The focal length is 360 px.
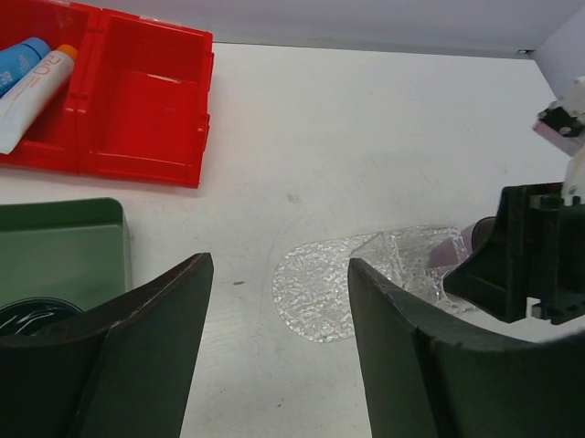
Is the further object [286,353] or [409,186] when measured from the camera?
[409,186]

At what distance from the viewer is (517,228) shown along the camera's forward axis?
9.85 inches

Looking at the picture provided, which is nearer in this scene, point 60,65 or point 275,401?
point 275,401

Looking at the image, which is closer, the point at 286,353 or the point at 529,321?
the point at 286,353

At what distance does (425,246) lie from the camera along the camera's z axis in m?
0.48

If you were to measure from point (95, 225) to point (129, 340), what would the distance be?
0.34 metres

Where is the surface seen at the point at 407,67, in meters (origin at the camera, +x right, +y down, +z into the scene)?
(0.203, -0.272, 0.622)

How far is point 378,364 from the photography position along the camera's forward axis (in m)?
0.10

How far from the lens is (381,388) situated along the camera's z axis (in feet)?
0.31

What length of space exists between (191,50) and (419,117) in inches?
14.28

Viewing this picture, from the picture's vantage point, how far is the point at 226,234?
41.3 cm

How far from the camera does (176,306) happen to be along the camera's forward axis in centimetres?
10.8

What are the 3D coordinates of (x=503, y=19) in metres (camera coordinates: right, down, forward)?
(0.405, -0.388, 0.676)

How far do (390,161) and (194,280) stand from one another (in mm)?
454

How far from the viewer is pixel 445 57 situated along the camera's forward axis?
665 mm

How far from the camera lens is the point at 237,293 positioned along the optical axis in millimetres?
392

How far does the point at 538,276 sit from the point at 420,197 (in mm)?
279
